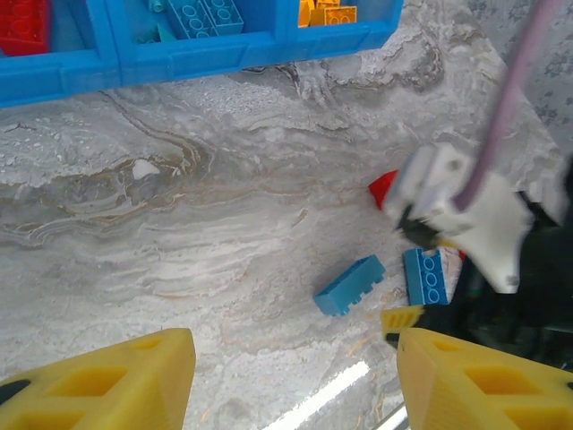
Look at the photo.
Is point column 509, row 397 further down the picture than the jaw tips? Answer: Yes.
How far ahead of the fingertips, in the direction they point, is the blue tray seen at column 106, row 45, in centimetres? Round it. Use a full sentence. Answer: Depth-wise, along the approach, the blue tray seen at column 106, row 45 lies in front of the fingers by 22 cm.
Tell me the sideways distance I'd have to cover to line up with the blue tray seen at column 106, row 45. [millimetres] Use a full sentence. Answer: Lining my fingers up with the blue tray seen at column 106, row 45 takes a sideways move of 140 mm to the left.
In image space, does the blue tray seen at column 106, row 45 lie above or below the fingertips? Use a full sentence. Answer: The blue tray seen at column 106, row 45 appears above the fingertips in the photo.
